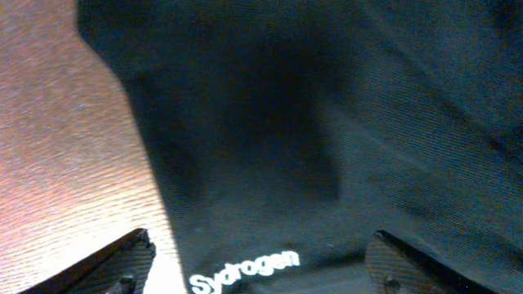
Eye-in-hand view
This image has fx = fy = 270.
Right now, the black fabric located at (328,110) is 5.8cm from the gripper tips.
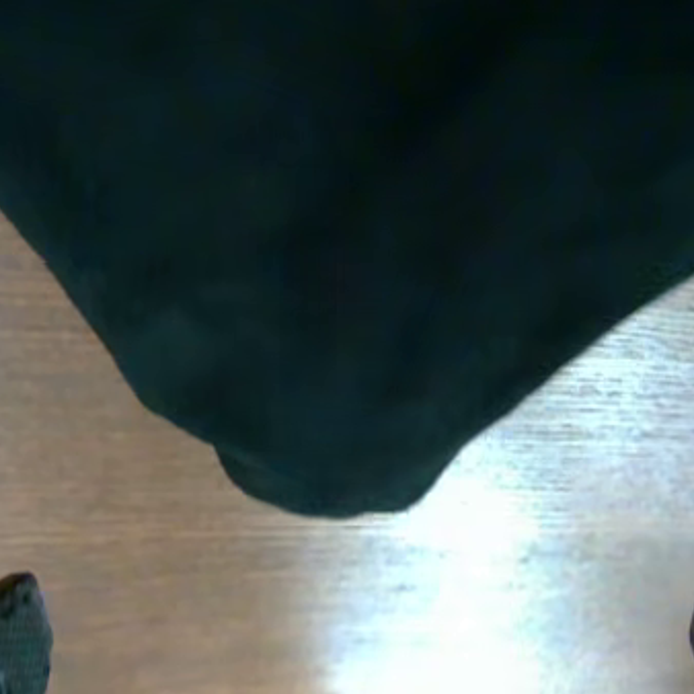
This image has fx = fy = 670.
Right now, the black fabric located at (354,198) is 8.4cm from the gripper tips.
